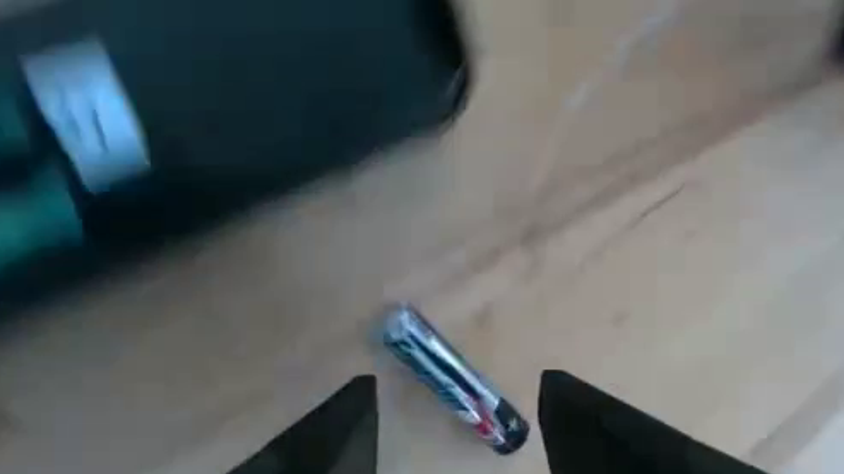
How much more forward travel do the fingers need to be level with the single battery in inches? Around 0.2 in.
